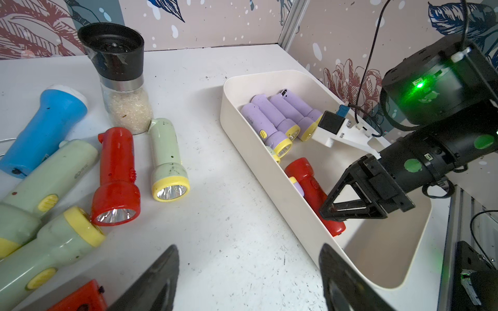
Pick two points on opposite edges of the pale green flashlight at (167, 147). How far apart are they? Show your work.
Real span ≈ 12.0 cm
Edge pixels: (165, 118), (171, 201)
Span in pixels = √((171 - 165)² + (201 - 118)²) = 83 px
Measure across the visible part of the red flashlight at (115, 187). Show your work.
Real span ≈ 12.1 cm
Edge pixels: (115, 127), (115, 225)
Span in pixels = 225 - 127 = 98 px
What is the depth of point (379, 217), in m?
0.21
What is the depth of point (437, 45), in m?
0.17
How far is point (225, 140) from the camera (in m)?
0.34
